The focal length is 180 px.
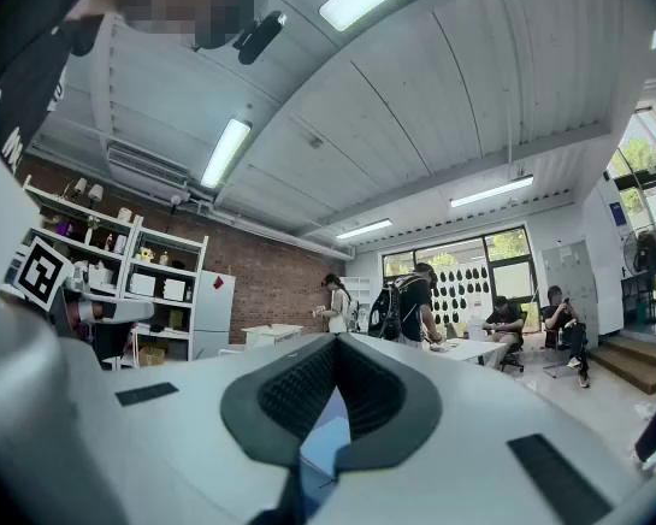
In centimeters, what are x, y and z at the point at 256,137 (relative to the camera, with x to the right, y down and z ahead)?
(-78.1, -131.4, 163.2)

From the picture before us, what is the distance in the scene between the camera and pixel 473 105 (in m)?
1.109

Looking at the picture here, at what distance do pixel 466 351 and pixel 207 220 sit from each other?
14.468 feet

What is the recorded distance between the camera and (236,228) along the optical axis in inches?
143.41

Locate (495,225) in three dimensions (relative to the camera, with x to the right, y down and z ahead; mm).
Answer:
(3693, -730, 3080)

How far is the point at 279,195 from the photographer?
3.061 meters

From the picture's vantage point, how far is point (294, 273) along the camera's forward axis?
4.532 metres

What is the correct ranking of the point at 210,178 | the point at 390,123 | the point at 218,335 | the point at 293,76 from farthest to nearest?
the point at 218,335
the point at 210,178
the point at 390,123
the point at 293,76

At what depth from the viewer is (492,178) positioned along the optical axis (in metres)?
2.069

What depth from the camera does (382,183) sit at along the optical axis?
2594mm

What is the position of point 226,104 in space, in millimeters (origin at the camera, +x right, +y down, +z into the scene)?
(-1069, -1583, 1339)

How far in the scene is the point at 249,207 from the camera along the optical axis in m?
3.501

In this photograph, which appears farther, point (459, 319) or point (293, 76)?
point (459, 319)

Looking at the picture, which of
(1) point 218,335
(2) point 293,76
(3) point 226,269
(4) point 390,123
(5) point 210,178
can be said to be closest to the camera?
(2) point 293,76

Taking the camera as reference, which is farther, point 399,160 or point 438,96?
point 399,160

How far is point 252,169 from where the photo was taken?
7.788ft

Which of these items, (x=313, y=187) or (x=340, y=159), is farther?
(x=313, y=187)

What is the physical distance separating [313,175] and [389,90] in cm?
154.5

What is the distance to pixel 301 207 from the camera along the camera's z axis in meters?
3.457

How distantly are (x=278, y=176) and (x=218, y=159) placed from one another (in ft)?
3.383

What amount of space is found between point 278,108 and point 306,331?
14.689 feet

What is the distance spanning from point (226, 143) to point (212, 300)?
2225mm

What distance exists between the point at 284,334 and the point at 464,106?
3813 millimetres
